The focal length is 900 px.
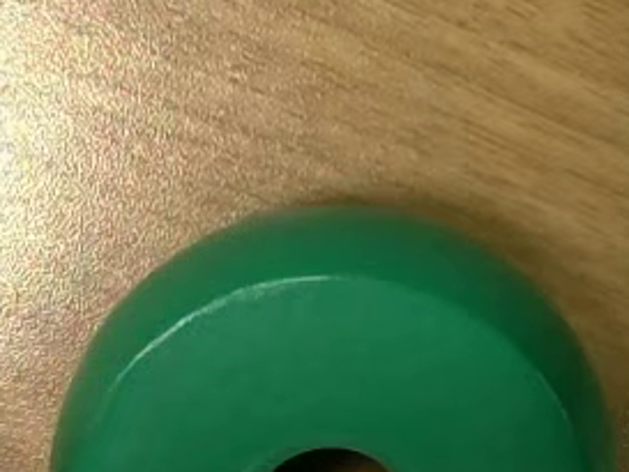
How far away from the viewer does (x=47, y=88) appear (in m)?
0.102

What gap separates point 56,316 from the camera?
10.7 centimetres

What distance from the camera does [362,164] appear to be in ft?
0.327

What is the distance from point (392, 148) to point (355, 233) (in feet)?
0.046

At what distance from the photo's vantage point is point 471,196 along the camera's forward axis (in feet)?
0.326

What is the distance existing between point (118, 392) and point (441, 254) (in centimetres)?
3.3

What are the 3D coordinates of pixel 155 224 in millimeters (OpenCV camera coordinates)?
(-17, -1, 104)

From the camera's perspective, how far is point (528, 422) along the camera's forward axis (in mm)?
84

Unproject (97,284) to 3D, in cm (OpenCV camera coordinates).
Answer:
(-2.4, 0.5, 10.6)

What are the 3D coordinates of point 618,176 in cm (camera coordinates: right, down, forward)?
(3.4, -0.7, 9.7)

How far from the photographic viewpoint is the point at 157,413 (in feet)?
0.284

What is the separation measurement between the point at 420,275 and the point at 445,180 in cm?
1.8

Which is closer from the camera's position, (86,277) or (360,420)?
(360,420)

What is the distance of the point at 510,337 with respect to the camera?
0.274 feet

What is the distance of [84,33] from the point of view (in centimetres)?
10.0

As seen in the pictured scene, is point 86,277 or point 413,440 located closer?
point 413,440

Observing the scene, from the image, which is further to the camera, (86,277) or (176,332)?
(86,277)

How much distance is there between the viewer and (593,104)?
96 mm

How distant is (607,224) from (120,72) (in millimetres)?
56

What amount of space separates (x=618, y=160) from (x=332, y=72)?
0.109 feet
